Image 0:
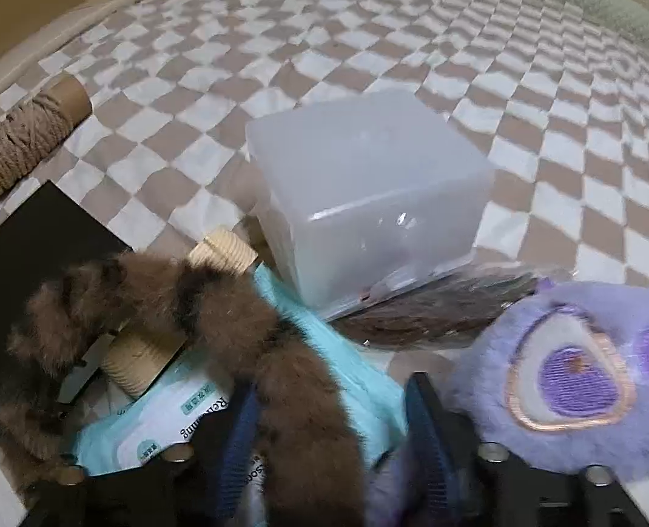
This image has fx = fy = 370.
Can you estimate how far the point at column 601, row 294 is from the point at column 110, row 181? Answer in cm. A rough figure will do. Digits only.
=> 28
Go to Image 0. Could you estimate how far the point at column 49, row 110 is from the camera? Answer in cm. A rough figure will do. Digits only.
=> 22
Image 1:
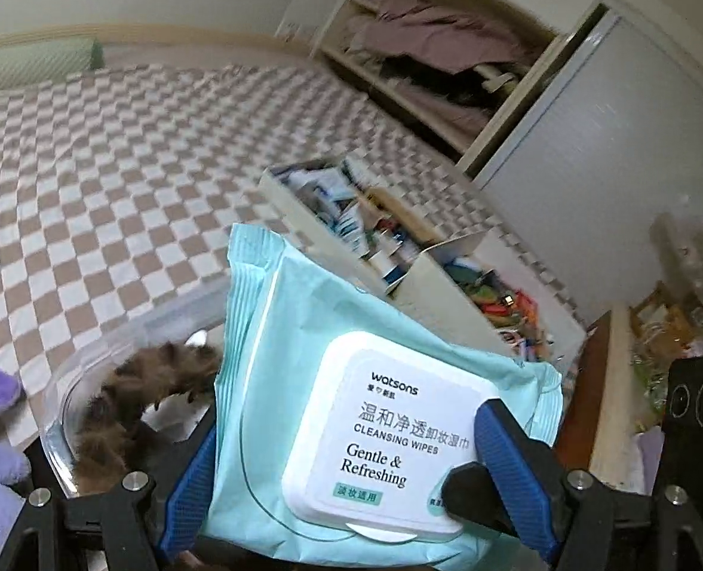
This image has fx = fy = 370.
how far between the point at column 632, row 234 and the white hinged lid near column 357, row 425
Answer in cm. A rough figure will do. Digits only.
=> 111
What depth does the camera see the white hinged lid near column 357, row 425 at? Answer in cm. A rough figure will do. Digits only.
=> 11
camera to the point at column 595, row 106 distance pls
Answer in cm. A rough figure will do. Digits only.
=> 80
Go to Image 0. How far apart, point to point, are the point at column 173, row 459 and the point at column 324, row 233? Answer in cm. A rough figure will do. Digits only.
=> 9
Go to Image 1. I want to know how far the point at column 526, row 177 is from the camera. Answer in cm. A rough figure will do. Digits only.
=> 102
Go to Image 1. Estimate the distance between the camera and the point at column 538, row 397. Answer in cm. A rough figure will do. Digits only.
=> 14
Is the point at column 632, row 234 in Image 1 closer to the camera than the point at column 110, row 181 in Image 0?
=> no
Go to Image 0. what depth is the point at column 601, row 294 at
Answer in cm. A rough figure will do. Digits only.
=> 9
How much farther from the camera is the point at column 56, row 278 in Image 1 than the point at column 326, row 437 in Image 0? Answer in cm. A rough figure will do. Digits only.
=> 26
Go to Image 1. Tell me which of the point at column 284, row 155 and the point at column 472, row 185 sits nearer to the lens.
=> point at column 284, row 155
